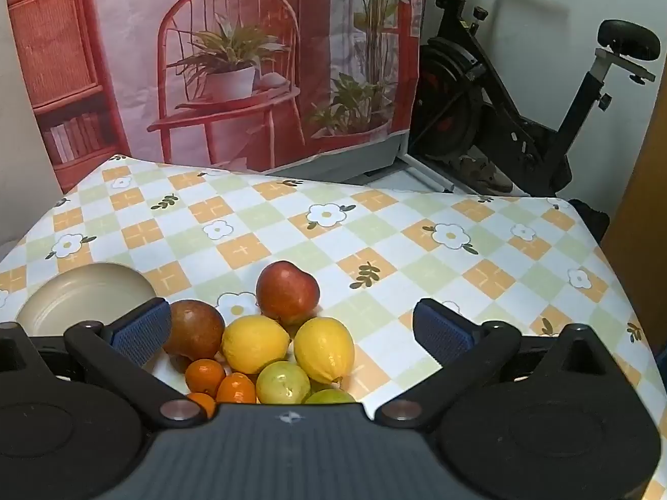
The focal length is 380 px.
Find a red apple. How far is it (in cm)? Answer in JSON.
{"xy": [288, 294], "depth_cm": 36.1}
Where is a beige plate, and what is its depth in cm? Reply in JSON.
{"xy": [94, 291], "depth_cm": 41.6}
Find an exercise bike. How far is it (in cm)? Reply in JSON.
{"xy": [454, 117], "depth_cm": 131.3}
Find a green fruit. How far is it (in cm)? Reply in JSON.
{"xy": [282, 383], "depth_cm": 28.9}
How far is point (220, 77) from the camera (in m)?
0.953
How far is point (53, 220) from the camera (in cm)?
54.8
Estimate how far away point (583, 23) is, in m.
0.907
